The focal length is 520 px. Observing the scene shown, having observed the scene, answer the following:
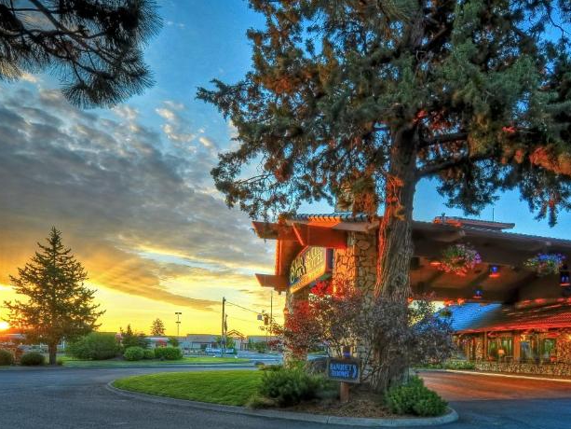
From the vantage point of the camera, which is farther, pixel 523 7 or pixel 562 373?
pixel 562 373

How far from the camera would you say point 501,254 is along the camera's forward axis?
54.8 feet

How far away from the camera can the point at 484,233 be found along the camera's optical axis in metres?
15.4

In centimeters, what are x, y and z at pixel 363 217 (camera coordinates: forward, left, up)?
(1367, -209, -9)

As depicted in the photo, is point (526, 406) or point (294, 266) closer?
point (526, 406)

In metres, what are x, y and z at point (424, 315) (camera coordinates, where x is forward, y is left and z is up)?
(10.55, -2.87, -2.09)

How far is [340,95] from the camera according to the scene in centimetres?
1005

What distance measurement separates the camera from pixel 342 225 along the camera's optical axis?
44.9 feet

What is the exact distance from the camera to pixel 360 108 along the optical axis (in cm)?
978

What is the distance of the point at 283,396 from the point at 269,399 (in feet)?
1.10

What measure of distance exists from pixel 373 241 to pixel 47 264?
85.0ft

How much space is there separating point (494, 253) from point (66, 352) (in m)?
38.5

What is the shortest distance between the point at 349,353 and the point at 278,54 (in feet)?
23.2

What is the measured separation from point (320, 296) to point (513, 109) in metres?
5.36

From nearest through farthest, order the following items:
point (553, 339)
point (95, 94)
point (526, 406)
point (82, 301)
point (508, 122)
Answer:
point (95, 94)
point (508, 122)
point (526, 406)
point (553, 339)
point (82, 301)

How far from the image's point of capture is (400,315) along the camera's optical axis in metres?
10.4

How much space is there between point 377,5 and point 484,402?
11416mm

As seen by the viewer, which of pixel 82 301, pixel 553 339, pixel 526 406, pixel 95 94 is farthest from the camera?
pixel 82 301

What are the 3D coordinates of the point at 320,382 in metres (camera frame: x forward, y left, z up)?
(11.19, -0.78, -3.63)

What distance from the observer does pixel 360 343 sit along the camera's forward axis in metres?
11.1

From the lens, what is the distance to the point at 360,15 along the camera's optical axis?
5.56 metres

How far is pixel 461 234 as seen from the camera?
14.4 m
